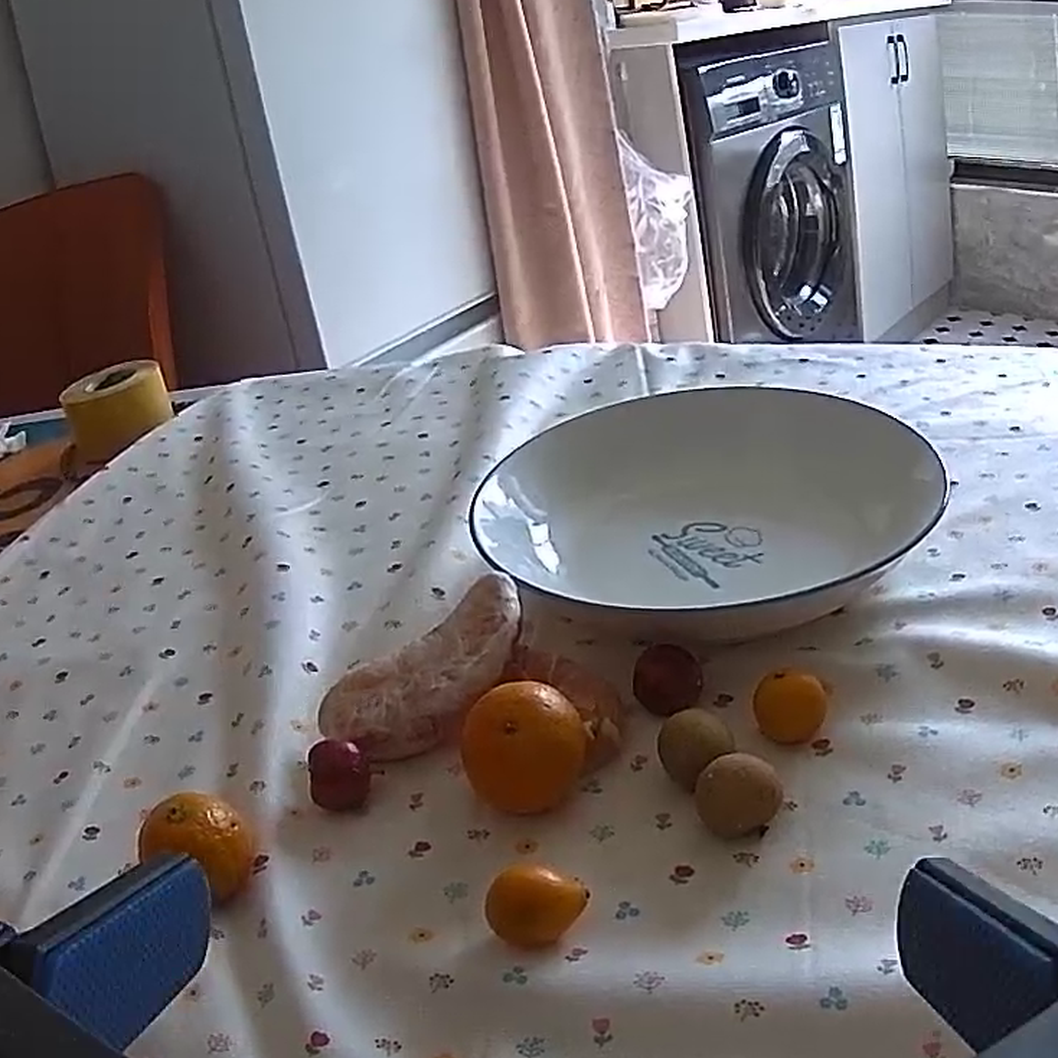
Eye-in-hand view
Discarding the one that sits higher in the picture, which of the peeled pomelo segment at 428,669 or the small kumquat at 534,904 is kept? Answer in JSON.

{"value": "the small kumquat"}

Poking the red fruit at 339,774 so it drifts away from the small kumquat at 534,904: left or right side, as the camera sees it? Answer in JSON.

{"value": "right"}

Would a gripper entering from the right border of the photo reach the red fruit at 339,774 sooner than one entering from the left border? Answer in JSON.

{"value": "no"}

